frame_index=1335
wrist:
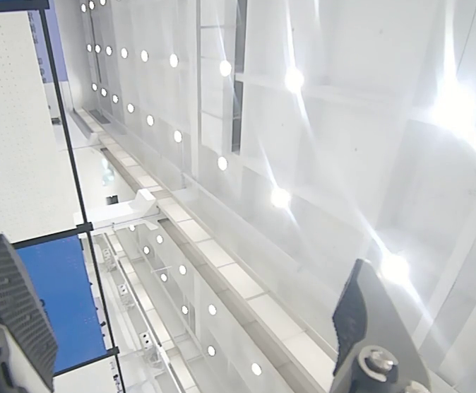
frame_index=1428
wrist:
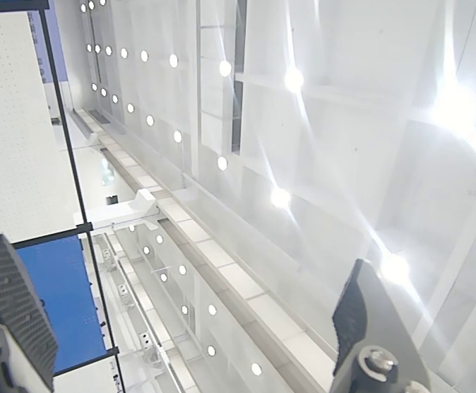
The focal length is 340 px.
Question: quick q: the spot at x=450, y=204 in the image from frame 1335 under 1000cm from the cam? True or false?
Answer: true

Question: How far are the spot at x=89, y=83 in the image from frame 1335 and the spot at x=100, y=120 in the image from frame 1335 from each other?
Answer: 106cm

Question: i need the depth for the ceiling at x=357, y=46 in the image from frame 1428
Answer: 425cm

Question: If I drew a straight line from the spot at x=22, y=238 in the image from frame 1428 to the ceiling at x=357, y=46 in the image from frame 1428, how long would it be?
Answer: 402cm

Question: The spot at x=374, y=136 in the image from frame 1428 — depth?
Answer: 437cm

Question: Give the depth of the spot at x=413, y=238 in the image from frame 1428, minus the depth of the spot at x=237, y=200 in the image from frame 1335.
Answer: -218cm

